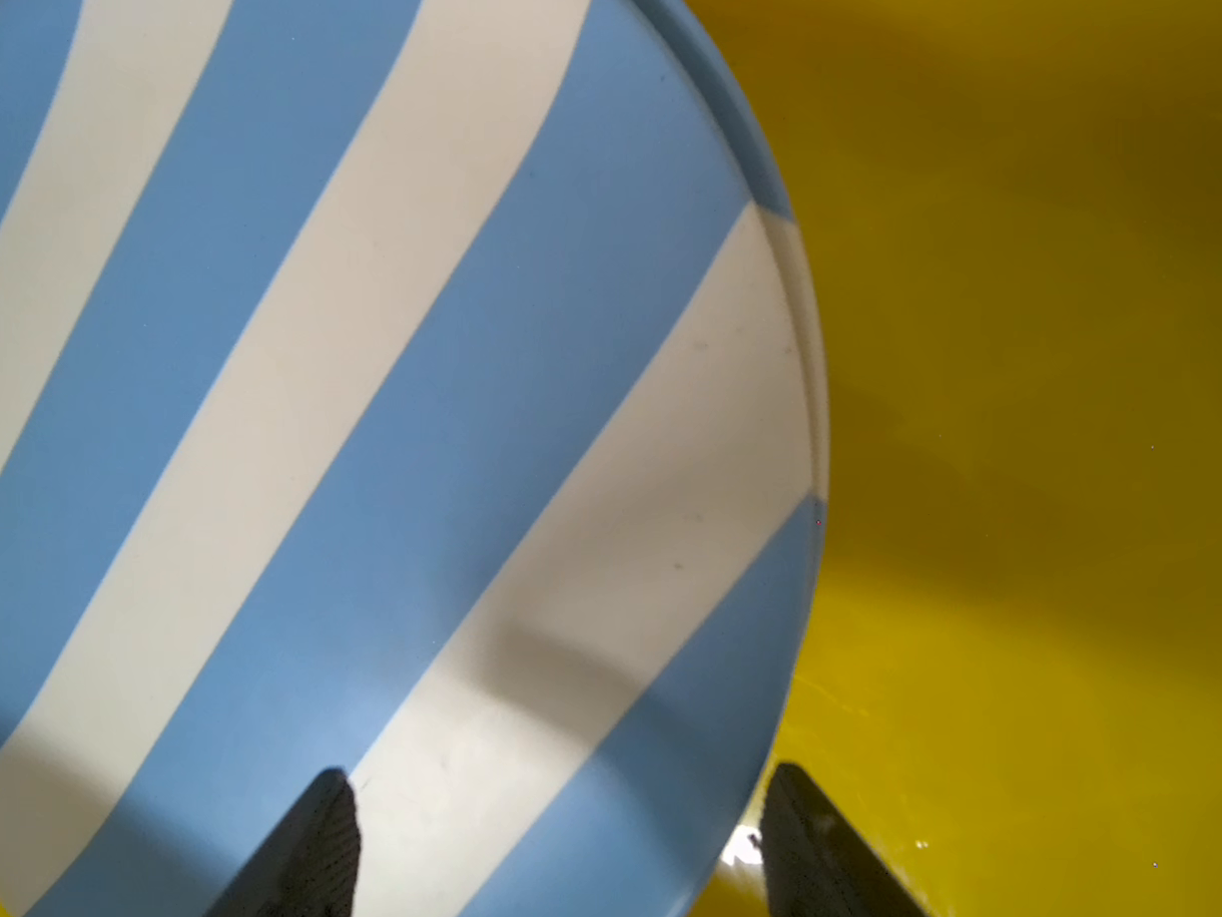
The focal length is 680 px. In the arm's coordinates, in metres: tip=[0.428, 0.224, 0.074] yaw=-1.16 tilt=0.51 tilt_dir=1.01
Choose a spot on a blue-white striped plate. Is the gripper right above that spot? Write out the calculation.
Blue-white striped plate: at (313, 356)
Spot straight below the gripper: (573, 760)
Offset right in the picture ~ -0.049 m
Offset up in the picture ~ 0.061 m
Picture right, in the arm's axes = (cos(yaw), sin(yaw)) = (cos(-1.16), sin(-1.16)) = (0.399, -0.917)
Picture up, in the arm's axes = (-sin(yaw), cos(yaw)) = (0.917, 0.399)
Move = offset right * picture right + offset up * picture up = -0.049 * (0.399, -0.917) + 0.061 * (0.917, 0.399) = (0.036, 0.069) m
New position = tip + move = (0.428, 0.224) + (0.036, 0.069) = (0.464, 0.293) m
Length of the move = sqrt(0.036**2 + 0.069**2) = 0.078 m
Lined up (within 0.02 m)? 0.078 >= 0.02, so no
